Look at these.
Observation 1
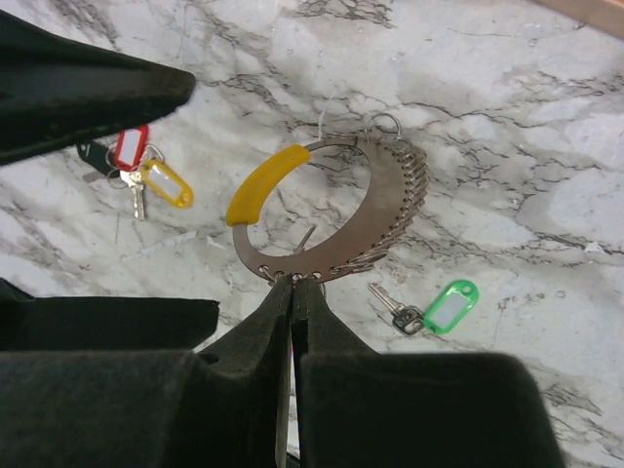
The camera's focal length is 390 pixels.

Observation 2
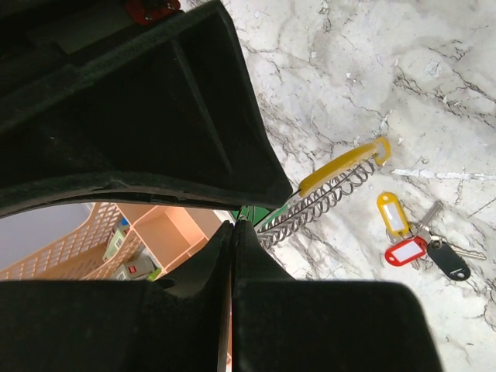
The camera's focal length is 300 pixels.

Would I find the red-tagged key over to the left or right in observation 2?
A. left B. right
B
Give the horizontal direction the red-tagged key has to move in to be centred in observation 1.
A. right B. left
A
